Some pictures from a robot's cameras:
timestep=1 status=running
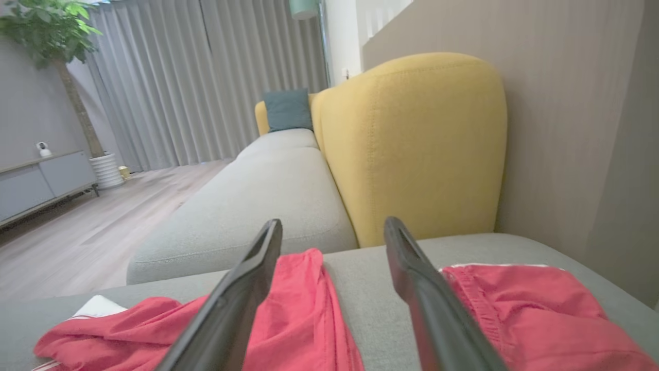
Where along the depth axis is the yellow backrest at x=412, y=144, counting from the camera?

47.5 cm.

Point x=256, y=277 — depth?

8.1 cm.

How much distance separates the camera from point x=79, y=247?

150.8 cm.

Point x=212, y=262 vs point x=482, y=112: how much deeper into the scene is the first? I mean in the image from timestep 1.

11.4 cm.

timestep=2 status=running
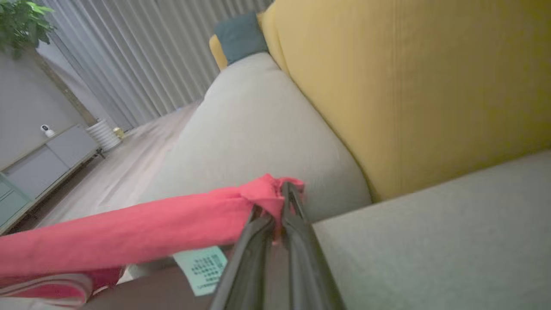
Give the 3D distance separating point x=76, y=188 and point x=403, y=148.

283.7 cm.

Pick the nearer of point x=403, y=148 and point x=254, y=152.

Point x=403, y=148.

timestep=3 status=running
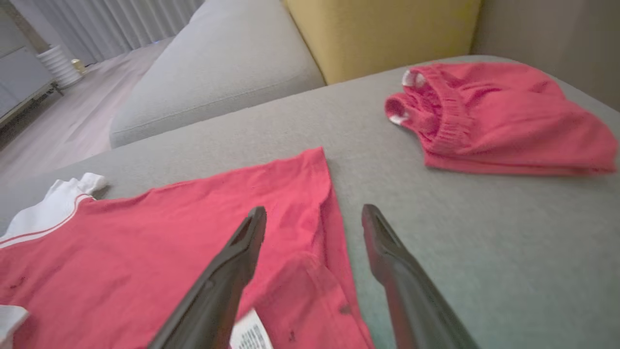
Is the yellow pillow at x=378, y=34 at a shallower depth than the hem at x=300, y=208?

No.

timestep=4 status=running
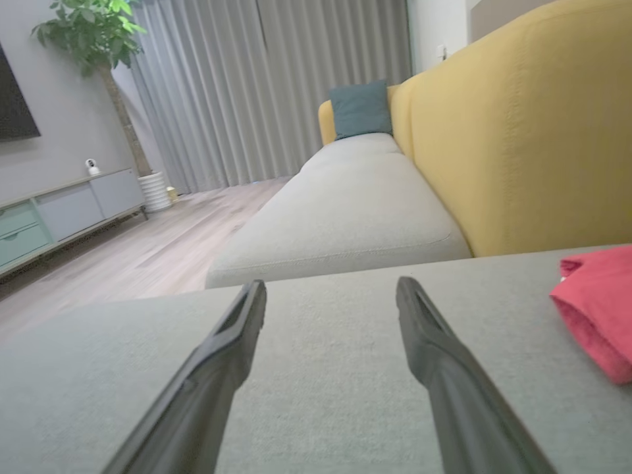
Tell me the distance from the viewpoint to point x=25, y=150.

244.7 cm.

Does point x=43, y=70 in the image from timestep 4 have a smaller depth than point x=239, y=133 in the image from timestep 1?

Yes.

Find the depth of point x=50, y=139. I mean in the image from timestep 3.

158.6 cm.

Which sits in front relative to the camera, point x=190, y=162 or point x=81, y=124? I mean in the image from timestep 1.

Point x=81, y=124.

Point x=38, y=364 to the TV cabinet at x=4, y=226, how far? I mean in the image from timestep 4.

216.1 cm.

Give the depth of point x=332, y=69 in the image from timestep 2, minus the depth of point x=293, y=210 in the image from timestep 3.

22.1 cm.

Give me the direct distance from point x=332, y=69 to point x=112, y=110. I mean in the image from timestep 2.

405.1 cm.

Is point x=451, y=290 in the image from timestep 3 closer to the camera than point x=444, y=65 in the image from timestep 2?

Yes.

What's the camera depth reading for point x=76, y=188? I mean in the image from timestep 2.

208.3 cm.

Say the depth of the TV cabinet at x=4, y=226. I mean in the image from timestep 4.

193.6 cm.

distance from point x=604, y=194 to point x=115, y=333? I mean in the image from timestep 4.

72.0 cm.

